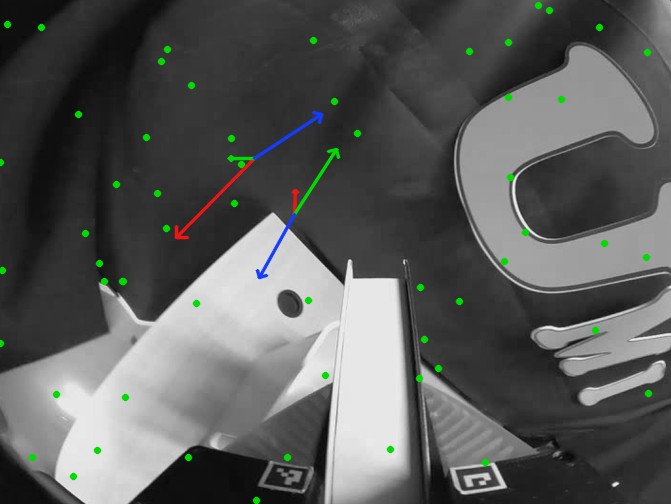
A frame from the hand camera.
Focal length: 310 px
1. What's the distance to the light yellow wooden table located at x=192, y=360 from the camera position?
The range from the camera to the light yellow wooden table located at x=192, y=360 is 35.3 cm.
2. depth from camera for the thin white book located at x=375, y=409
The depth of the thin white book located at x=375, y=409 is 10.7 cm.
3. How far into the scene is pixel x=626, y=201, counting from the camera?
Pixel x=626, y=201 has a depth from the camera of 23.7 cm.
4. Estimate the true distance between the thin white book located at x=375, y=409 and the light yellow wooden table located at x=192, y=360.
The segment joining the thin white book located at x=375, y=409 and the light yellow wooden table located at x=192, y=360 has a length of 33.6 cm.
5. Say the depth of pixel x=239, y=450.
The z-distance from the camera to pixel x=239, y=450 is 8.2 cm.
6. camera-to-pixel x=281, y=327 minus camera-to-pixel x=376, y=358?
The distance from the camera to pixel x=281, y=327 minus the distance to pixel x=376, y=358 comes out to 35.0 cm.
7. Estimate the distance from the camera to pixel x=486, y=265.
From the viewpoint of this photo, pixel x=486, y=265 is 41.1 cm away.
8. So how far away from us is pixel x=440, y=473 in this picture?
The range from the camera to pixel x=440, y=473 is 6.8 cm.
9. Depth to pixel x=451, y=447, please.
The camera sees pixel x=451, y=447 at a depth of 8.0 cm.
